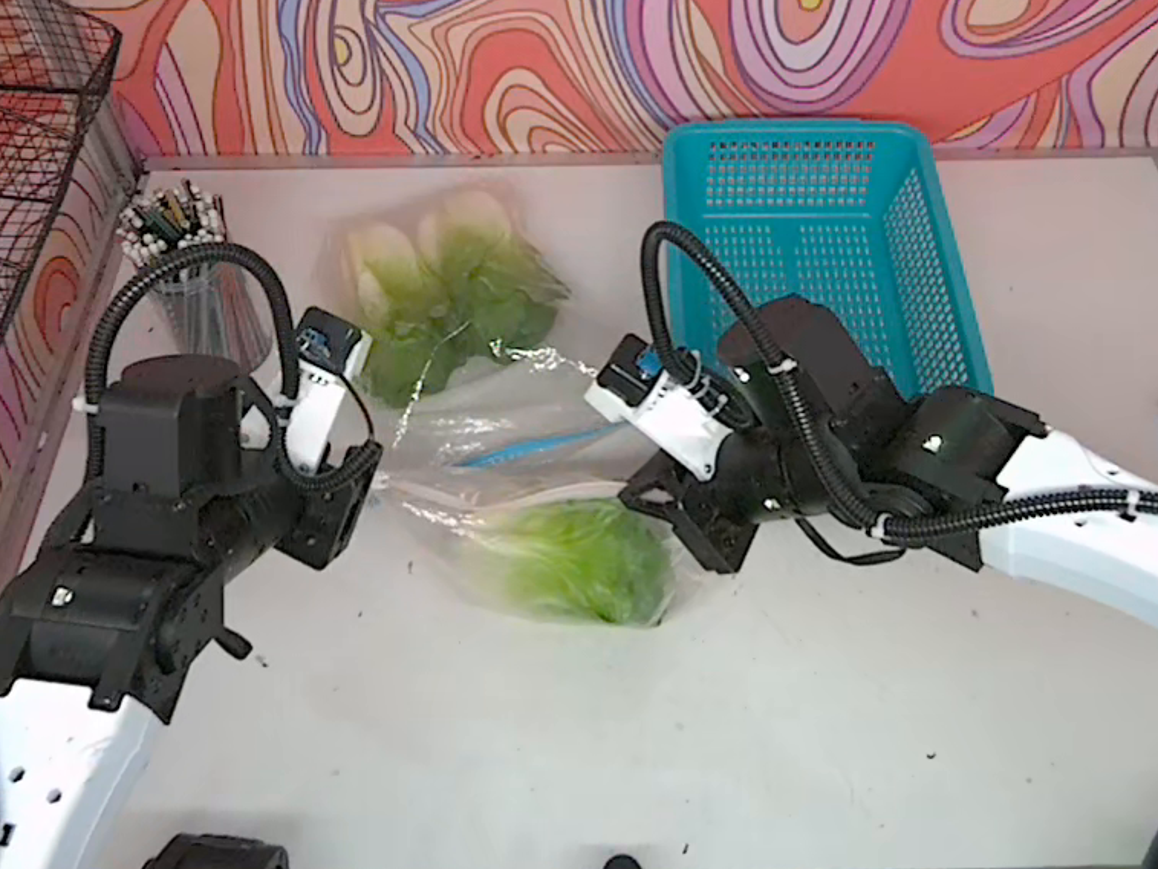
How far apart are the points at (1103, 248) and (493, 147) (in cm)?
66.2
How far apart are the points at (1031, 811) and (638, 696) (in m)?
0.300
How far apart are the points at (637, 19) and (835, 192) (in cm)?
27.0
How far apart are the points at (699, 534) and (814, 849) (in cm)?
30.0
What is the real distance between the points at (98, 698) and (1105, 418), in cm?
86.0
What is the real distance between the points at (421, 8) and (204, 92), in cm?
26.4
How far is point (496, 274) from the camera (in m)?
1.007
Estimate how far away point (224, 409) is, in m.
0.561
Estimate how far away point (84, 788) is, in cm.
45.0
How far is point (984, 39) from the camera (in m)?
1.158
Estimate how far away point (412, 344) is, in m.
0.983
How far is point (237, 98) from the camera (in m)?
1.198
